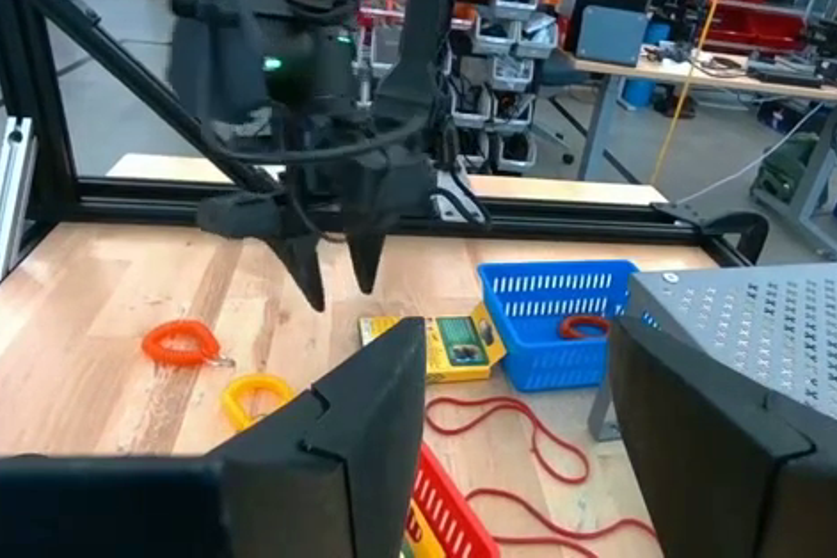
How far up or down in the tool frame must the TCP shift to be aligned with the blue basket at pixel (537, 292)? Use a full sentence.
The up/down move of the end effector in its own frame that lines it up with the blue basket at pixel (537, 292) is 17.1 cm down.
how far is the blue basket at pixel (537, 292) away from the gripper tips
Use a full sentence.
The separation between the fingertips and the blue basket at pixel (537, 292) measures 41.5 cm.
